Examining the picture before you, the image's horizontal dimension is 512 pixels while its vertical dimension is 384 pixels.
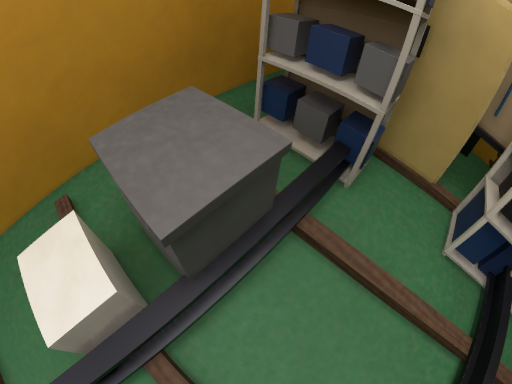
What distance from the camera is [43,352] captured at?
0.762 m

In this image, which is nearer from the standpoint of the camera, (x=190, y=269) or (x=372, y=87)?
(x=190, y=269)

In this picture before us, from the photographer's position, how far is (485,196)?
3.515 ft

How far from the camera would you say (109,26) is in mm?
1130

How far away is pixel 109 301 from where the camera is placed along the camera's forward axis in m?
0.690

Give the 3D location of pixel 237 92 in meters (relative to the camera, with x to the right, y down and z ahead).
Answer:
(-0.198, -1.067, 2.418)

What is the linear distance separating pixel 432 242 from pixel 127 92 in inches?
101.21

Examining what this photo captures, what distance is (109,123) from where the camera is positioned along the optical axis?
5.286 feet

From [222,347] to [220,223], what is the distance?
0.656 meters

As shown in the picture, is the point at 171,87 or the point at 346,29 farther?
the point at 171,87

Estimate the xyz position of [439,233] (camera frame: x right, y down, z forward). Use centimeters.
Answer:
(140.5, 31.8, 144.4)

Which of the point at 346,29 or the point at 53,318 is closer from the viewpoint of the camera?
the point at 53,318

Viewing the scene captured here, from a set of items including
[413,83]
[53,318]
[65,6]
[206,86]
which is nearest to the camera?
[53,318]

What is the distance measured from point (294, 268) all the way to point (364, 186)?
86.8 centimetres

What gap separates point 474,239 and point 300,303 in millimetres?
1286

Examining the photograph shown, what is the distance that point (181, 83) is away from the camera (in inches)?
76.13

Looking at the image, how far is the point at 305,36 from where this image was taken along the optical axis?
1338 millimetres

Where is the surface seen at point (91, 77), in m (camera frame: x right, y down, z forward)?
(-1.151, -0.801, 1.269)

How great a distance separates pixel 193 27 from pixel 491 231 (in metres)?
2.695

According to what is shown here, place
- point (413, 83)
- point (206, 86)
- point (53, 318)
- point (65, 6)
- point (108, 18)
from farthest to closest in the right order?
point (206, 86), point (413, 83), point (108, 18), point (65, 6), point (53, 318)

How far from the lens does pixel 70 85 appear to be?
1.174 metres

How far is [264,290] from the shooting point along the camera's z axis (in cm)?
118.3

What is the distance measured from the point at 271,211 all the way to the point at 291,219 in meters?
0.206
